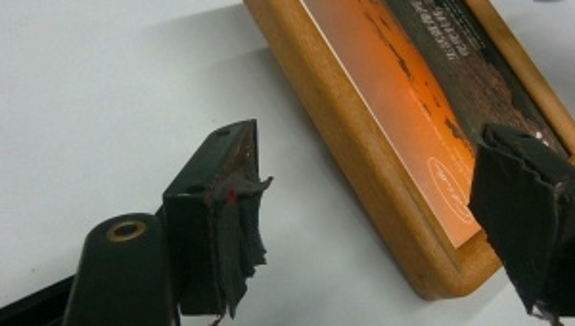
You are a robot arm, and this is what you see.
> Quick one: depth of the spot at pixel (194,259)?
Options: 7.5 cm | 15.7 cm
7.5 cm
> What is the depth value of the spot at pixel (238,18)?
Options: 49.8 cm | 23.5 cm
23.5 cm
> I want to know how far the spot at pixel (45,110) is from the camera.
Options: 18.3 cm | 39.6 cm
18.3 cm
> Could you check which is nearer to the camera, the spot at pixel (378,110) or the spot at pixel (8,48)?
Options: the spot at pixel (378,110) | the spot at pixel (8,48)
the spot at pixel (378,110)
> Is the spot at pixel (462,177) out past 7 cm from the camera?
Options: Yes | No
Yes
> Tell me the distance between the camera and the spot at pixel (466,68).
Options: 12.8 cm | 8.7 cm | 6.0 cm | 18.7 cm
18.7 cm
